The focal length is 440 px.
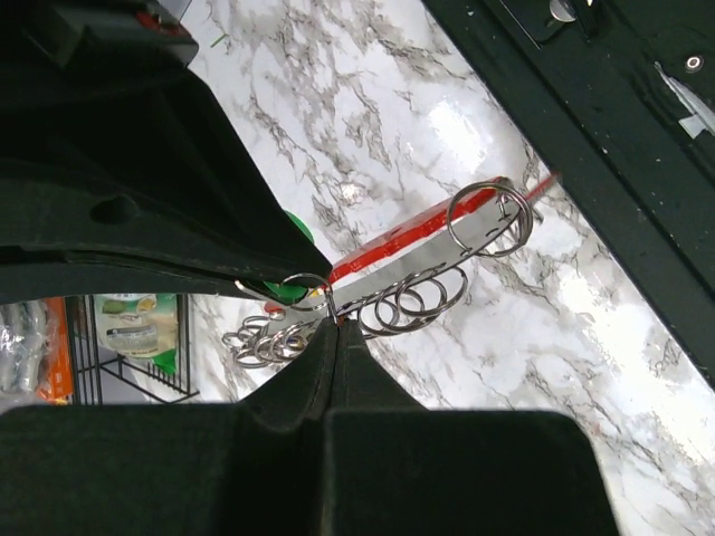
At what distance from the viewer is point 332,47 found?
1.454 feet

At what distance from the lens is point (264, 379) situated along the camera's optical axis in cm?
57.8

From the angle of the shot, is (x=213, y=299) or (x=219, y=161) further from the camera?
(x=213, y=299)

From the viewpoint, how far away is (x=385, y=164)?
43.5cm

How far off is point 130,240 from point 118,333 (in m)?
0.551

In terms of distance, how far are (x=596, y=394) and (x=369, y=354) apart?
1.115 ft

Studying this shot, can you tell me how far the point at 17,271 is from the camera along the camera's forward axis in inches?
3.59

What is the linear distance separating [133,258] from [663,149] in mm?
362

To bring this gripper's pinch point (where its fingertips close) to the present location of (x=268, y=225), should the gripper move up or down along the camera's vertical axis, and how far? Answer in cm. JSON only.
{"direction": "up", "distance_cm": 3.5}

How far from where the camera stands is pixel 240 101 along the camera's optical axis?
20.35 inches

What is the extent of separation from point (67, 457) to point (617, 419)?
42.5 centimetres

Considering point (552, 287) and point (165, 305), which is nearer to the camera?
point (552, 287)

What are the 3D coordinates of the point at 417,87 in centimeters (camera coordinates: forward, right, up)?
(40.6, 5.3, 17.3)

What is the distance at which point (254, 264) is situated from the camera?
0.129 meters

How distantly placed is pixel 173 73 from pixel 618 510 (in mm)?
460

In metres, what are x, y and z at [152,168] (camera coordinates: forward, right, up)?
(0.118, -0.056, 0.029)

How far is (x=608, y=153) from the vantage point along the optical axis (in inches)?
13.35

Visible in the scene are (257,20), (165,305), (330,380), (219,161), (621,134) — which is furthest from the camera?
(165,305)

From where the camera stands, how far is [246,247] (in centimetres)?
12.9

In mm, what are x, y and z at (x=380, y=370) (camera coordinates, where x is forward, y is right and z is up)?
(98, 4, -22)

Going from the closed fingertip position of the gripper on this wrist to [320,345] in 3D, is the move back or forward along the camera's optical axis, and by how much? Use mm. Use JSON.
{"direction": "back", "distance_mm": 33}

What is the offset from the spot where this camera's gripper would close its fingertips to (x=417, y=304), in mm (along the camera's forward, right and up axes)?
(286, 63, -12)

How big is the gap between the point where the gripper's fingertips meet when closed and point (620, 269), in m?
0.292

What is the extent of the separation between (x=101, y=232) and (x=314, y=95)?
0.411 m

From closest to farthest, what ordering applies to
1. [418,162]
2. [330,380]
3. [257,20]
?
1. [330,380]
2. [418,162]
3. [257,20]

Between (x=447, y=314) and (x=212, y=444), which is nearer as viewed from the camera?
(x=212, y=444)

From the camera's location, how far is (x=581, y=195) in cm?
35.5
